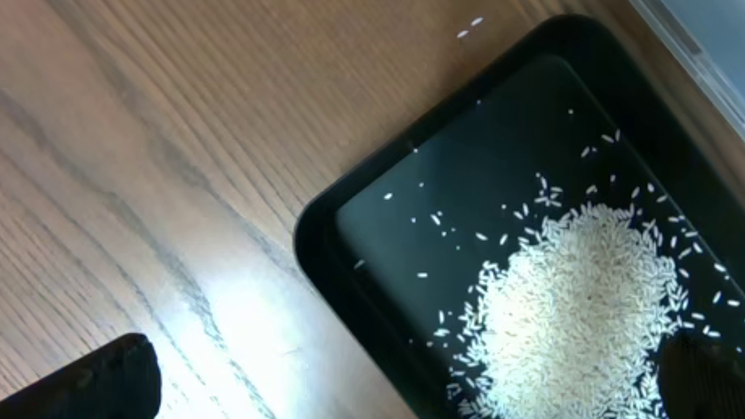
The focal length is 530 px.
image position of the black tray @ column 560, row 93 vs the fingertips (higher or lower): Higher.
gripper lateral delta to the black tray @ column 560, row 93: Right by 3.4 inches.
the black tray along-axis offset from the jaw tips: 8.2 inches.
